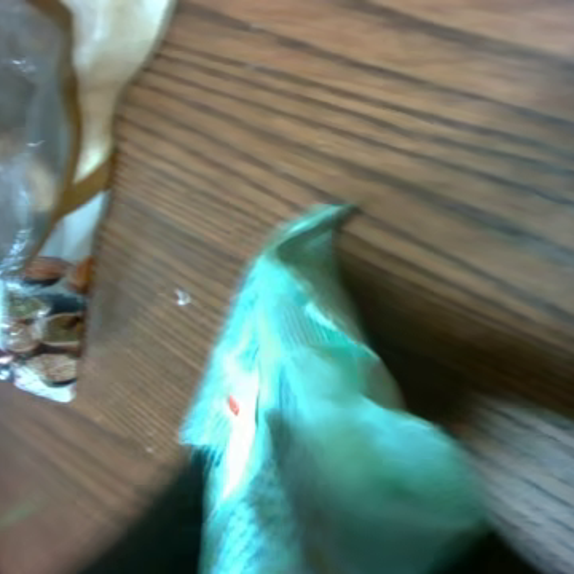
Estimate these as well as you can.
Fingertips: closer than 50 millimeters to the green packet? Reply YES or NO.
YES
